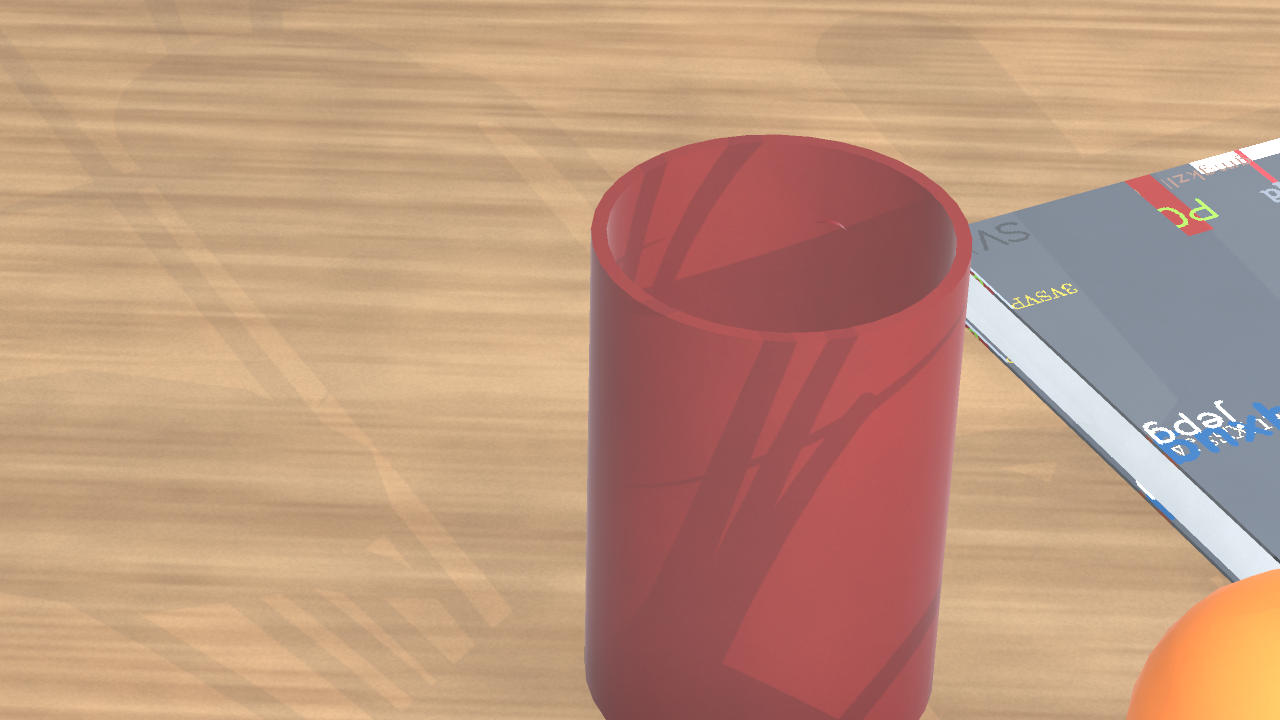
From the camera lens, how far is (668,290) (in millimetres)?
695

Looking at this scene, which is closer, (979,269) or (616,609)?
(616,609)

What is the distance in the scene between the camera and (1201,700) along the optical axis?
62.4cm

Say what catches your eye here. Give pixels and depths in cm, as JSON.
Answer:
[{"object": "mug", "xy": [770, 440], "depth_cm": 63.9}]

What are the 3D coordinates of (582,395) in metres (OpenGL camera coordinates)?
(-0.013, -0.008, -0.796)

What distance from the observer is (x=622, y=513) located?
26.27 inches

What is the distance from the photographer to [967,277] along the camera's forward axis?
0.650m

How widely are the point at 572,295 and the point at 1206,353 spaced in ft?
0.505

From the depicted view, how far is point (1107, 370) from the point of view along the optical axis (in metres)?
0.780

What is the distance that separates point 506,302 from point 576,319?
0.018m

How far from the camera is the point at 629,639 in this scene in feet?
2.239

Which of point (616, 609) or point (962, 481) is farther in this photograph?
point (962, 481)

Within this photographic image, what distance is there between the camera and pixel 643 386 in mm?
645

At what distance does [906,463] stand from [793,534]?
0.026 m

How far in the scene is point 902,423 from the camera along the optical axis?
0.646 m

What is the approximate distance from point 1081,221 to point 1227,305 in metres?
0.047

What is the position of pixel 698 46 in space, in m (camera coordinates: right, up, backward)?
(0.016, 0.086, -0.931)

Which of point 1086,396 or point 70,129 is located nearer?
point 1086,396
